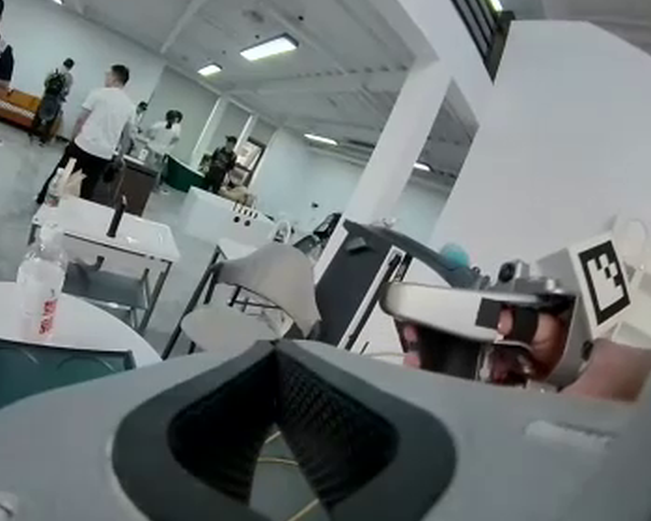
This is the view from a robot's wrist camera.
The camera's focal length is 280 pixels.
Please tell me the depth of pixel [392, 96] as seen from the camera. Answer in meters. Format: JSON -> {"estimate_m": 3.1}
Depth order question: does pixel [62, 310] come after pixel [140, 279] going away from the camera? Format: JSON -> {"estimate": false}
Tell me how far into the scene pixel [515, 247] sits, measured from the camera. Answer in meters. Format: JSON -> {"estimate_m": 2.2}
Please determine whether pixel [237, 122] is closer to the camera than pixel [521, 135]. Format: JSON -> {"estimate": false}
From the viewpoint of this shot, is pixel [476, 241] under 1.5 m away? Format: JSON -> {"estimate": false}
